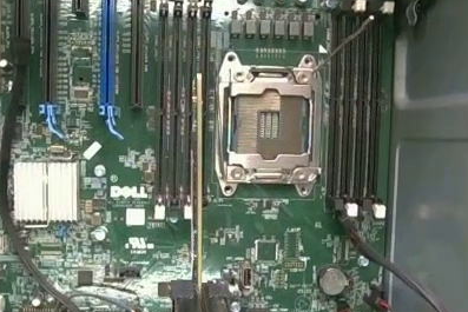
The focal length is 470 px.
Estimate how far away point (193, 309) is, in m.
0.132
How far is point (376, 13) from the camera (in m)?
0.328
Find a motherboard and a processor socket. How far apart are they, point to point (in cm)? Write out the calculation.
Motherboard: pixel (231, 141), depth ~ 33.6 cm
Processor socket: pixel (268, 104), depth ~ 33.6 cm
Offset in the image plane ~ 3.8 cm
Depth offset = 33.6 - 33.6 = 0.0 cm
Distance = sqrt(offset in the image plane**2 + depth offset**2) = sqrt(3.8**2 + 0.0**2) = 3.8 cm
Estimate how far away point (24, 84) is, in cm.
33.1
